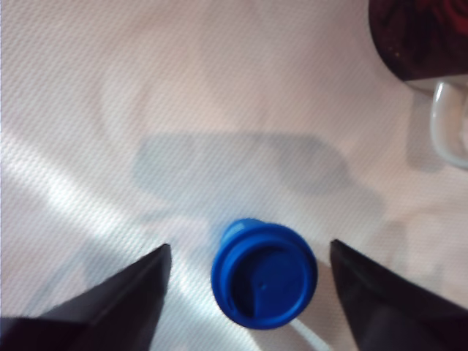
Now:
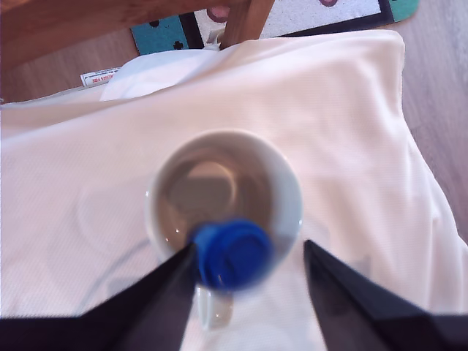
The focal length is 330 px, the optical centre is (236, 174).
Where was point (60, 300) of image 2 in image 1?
[212, 107]
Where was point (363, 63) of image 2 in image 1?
out of view
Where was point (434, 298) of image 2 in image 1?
out of view
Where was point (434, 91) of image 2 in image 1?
out of view
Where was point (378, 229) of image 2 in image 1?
out of view
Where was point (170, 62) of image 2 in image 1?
out of view
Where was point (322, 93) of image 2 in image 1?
out of view
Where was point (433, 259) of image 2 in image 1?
out of view
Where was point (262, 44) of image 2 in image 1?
out of view
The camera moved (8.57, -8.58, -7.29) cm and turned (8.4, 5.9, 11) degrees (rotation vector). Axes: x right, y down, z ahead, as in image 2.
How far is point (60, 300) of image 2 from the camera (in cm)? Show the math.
In image 1: (212, 107)
Lens distortion: small
Corrected for the turn = (212, 107) rotated by (-8.4, -5.9, -11) degrees = (171, 164)
Parallax in y = 164 - 300 = -136 px
Pixels from centre = 164 - 174 = -10 px
Depth = (focal length * move down - pixels from centre * move ahead) / parallax = (330 * (-8.58) - (-10) * (-7.29)) / (-136) = (-2831.4 - 72.9) / (-136) = -2904.3 / (-136) = 21.4 cm
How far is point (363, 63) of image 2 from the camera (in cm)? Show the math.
In image 1: out of view, so can't triangulate
Depth by eye: about 28.0 cm
